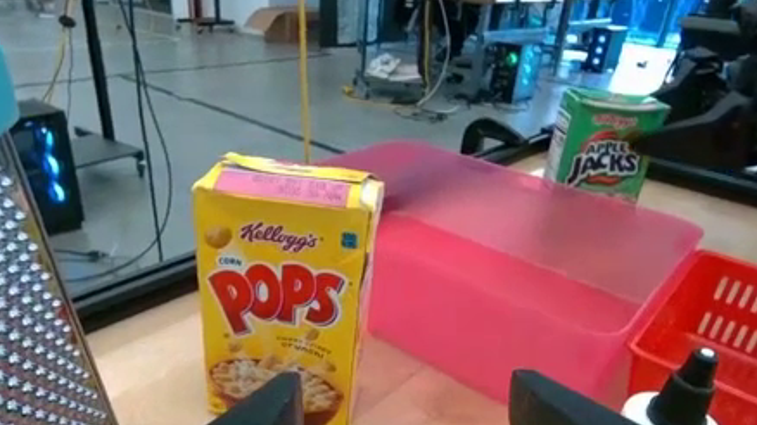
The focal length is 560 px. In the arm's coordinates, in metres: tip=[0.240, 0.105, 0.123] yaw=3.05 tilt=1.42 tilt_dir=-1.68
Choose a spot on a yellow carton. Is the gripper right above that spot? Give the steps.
Yellow carton: pixel (286, 215)
Where the gripper would land: below the picture
Offset right in the picture ≈ -0.034 m
Offset up in the picture ≈ 0.127 m
Picture right, in the arm's axes = (cos(yaw), sin(yaw)) = (cos(3.05), sin(3.05)) = (-0.996, 0.091)
Picture up, in the arm's axes = (-sin(yaw), cos(yaw)) = (-0.091, -0.996)
Move = offset right × picture right + offset up × picture up = -0.034 × (-0.996, 0.091) + 0.127 × (-0.091, -0.996) = (0.022, -0.130) m
New position = tip + move = (0.240, 0.105) + (0.022, -0.130) = (0.262, -0.025) m
Distance to move = √(0.022² + (-0.130)²) = 0.132 m
Lined up (within 0.02 m)? 0.132 ≥ 0.02, so no
